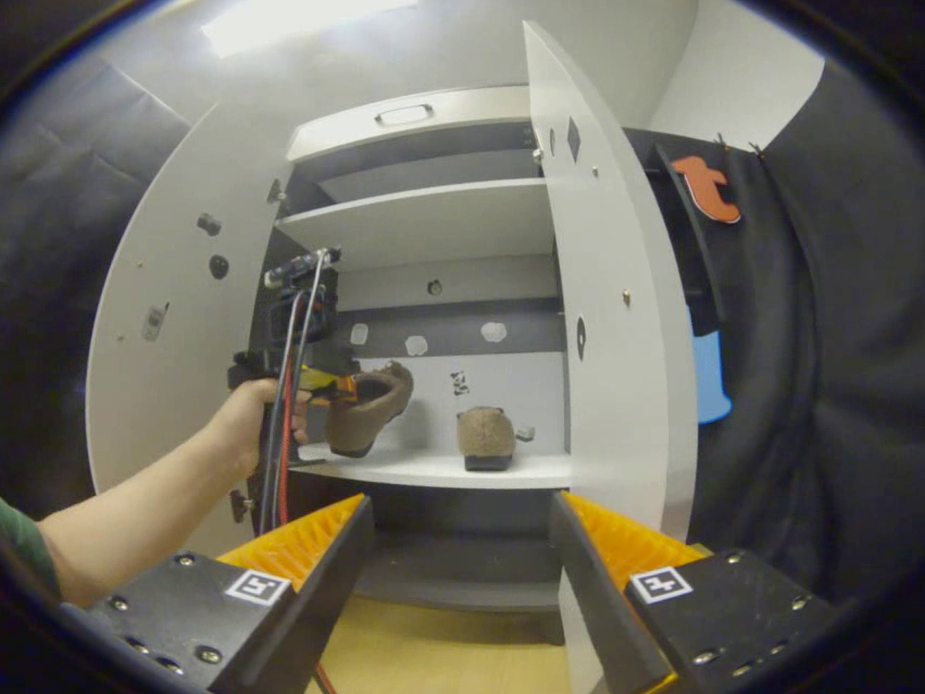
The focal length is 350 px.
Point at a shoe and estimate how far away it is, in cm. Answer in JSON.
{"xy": [486, 428], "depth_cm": 40.4}
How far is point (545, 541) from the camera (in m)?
0.521
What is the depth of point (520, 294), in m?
0.684
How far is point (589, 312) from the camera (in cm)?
25.7
